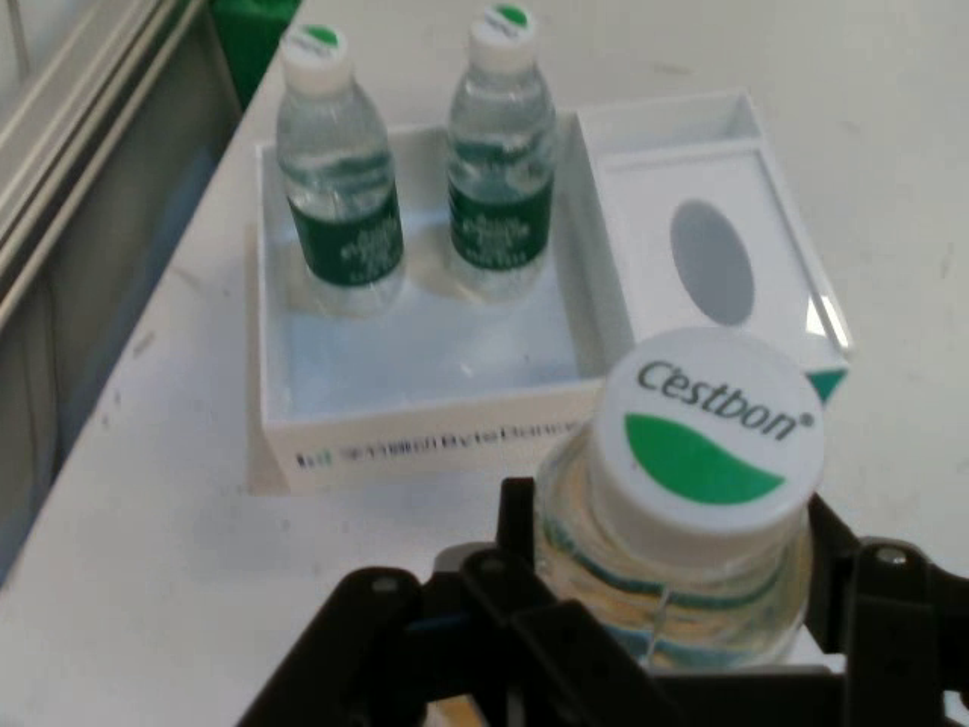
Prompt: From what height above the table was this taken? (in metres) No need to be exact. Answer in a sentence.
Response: It's 0.47 metres up.

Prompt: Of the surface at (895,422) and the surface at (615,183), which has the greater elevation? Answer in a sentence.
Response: The surface at (615,183) is higher.

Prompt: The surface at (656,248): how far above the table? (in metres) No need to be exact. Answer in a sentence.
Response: It's 0.07 metres up.

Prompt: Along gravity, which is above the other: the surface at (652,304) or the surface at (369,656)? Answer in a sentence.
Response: The surface at (369,656) is higher.

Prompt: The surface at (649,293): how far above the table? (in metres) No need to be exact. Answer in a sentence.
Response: It's 0.07 metres up.

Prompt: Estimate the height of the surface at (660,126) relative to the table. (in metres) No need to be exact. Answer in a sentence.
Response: Its height is 0.06 metres.

